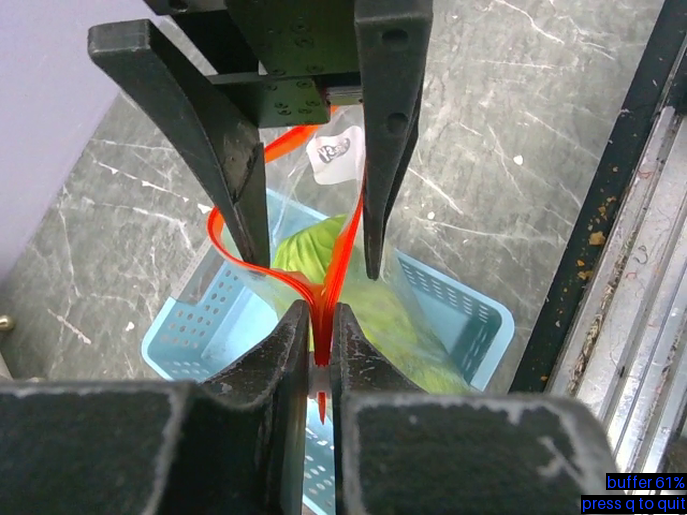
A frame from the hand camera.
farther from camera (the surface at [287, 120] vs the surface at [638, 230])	The surface at [638, 230]
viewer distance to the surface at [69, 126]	0.640 m
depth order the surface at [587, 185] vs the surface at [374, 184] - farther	The surface at [587, 185]
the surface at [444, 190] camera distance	0.451 m
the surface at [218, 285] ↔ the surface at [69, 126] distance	0.417 m
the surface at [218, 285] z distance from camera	0.450 m
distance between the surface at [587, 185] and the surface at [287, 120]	0.334 m
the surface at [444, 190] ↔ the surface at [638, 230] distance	0.182 m
